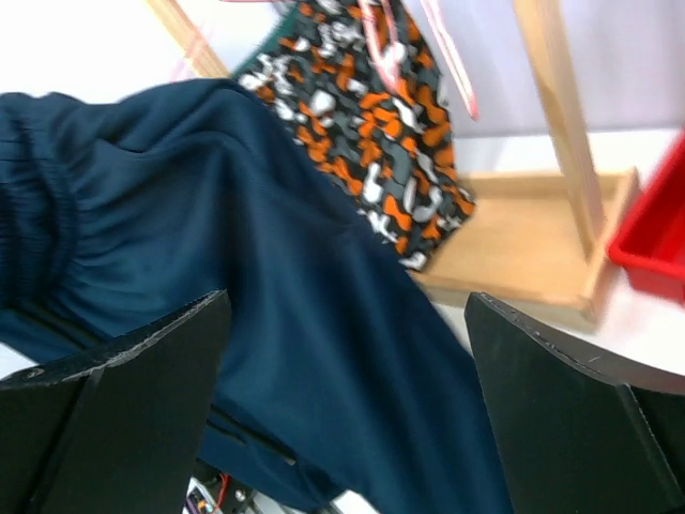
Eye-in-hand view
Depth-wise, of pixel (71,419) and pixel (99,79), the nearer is pixel (71,419).
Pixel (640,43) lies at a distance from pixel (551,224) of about 26.8 cm.
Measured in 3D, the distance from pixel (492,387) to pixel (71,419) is 10.6 cm.
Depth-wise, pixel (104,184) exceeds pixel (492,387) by 10.0 cm.
